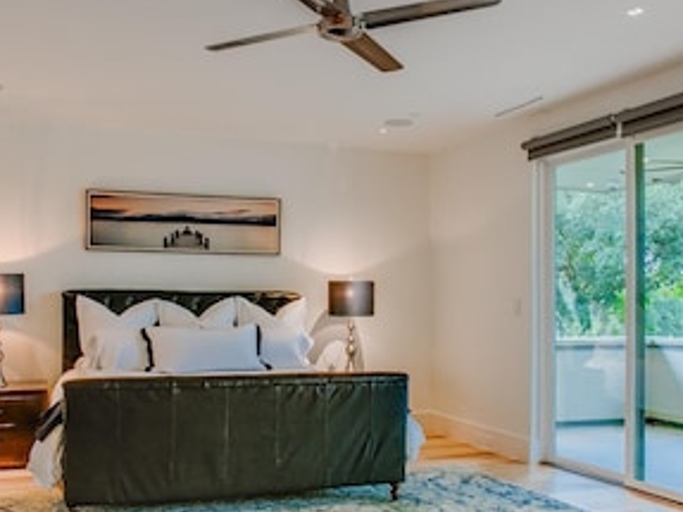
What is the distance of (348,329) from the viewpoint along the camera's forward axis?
6.59 meters

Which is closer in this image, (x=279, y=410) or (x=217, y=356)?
(x=279, y=410)

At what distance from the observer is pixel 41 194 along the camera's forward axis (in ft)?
19.2

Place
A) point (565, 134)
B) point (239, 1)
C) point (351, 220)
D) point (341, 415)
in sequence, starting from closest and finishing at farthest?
1. point (239, 1)
2. point (341, 415)
3. point (565, 134)
4. point (351, 220)

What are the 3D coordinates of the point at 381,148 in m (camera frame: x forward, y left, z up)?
(6.85, -0.36, 0.95)

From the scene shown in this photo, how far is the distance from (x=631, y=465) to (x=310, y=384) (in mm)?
2193

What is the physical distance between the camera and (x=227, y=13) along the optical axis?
3.66 meters

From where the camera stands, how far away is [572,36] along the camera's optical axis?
159 inches

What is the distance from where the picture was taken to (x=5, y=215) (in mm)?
5742

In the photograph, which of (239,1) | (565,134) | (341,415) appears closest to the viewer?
(239,1)

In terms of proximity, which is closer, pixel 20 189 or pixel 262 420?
pixel 262 420

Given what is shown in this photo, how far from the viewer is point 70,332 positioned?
5.68 m

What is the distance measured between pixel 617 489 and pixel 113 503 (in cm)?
311

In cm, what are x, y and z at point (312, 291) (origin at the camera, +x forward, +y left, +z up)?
(657, 26, -33)

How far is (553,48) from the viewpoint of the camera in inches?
166

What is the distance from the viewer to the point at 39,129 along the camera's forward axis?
19.3ft

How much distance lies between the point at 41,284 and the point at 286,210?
6.94ft

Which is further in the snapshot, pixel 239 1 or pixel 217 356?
pixel 217 356

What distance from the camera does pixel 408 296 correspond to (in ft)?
22.6

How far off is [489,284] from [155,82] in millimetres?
3045

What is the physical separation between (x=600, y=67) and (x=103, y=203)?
3.78 metres

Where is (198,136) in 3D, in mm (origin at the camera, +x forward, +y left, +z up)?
(6314, 1207, 986)

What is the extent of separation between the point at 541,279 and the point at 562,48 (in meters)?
1.92
